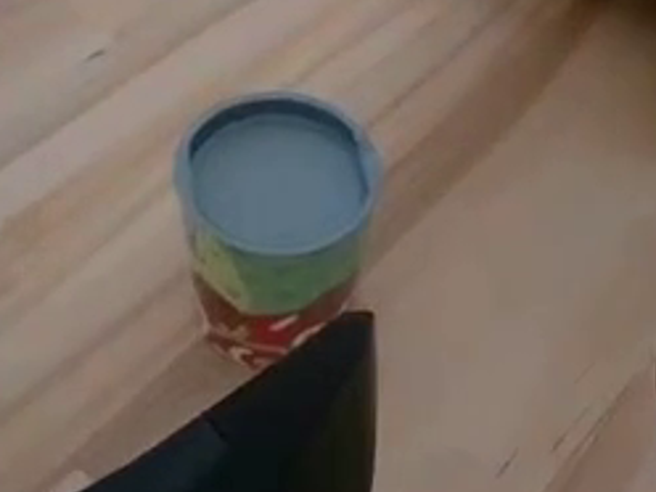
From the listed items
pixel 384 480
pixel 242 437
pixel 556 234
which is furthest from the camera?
pixel 556 234

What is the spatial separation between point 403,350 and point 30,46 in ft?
0.740

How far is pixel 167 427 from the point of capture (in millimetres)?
319

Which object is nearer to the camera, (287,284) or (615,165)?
(287,284)

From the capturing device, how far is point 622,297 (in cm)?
35.5

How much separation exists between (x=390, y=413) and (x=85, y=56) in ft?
0.721

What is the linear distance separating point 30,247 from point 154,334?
63 millimetres

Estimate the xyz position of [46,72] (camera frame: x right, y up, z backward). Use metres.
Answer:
(-0.125, 0.079, -0.405)

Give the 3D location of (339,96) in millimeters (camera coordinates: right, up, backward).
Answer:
(7, 71, -407)

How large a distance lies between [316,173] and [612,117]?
0.642 ft

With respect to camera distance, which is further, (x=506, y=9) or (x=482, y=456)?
(x=506, y=9)

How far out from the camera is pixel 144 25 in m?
0.426

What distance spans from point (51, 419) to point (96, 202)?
3.66 inches

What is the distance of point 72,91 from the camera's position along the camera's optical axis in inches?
15.75

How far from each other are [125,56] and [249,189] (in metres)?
0.166

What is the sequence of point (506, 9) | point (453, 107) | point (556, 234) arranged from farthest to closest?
point (506, 9)
point (453, 107)
point (556, 234)

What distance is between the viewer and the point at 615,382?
33.3 centimetres

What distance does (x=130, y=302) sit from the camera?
0.344 m

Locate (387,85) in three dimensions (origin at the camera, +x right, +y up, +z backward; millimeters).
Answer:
(30, 77, -413)

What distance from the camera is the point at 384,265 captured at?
358 millimetres

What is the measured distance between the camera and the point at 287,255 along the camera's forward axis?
0.260m

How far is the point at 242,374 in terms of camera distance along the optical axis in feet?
1.084
